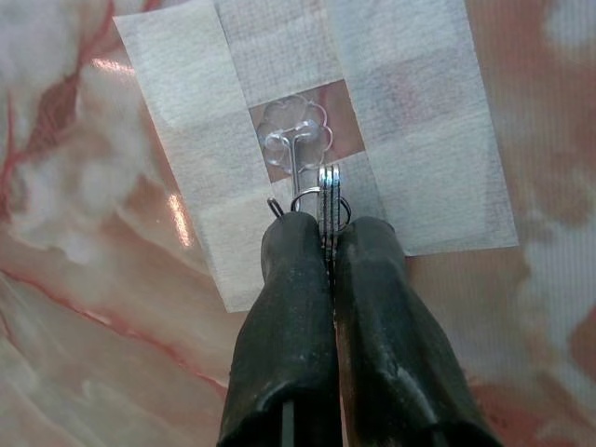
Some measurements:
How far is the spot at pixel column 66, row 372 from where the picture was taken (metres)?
About 0.181 metres.

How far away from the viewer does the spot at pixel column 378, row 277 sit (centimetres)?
About 7.5 centimetres.

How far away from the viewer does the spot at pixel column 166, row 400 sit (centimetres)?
About 16.9 centimetres.

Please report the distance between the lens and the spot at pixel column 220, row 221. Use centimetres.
About 13.0 centimetres.

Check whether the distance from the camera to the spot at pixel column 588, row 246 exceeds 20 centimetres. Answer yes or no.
No.

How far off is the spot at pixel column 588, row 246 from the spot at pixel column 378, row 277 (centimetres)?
About 7.0 centimetres.

